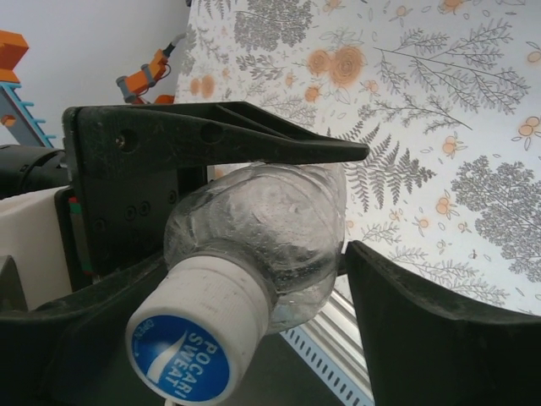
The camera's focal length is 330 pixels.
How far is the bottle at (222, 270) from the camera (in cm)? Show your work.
Physical size ≈ 5.9 cm
Edges: (164, 247), (320, 309)
Size in the image = √((320 − 164)² + (309 − 247)²) = 168 px
Depth = focal length × physical size / size in the image = 330 × 5.9 / 168 = 11.6 cm
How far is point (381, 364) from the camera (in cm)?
9.3
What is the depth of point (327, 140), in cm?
15.6
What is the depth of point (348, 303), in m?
0.42
